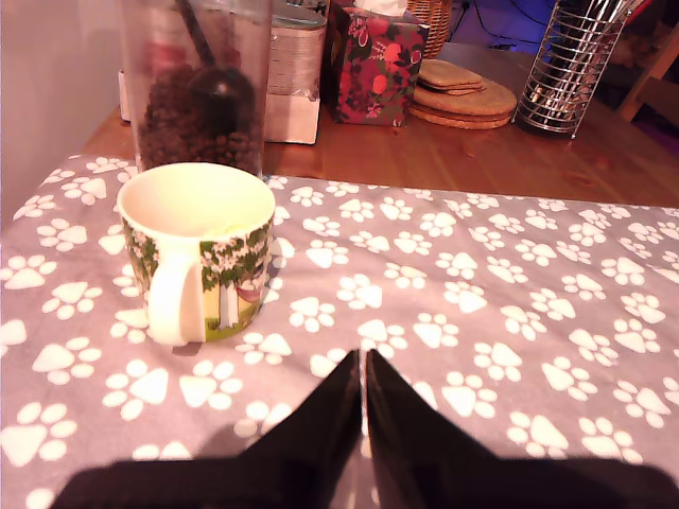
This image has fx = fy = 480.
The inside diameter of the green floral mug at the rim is 78 mm.
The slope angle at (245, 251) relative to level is 88°.
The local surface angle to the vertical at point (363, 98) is 3°.
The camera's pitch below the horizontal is 36°.
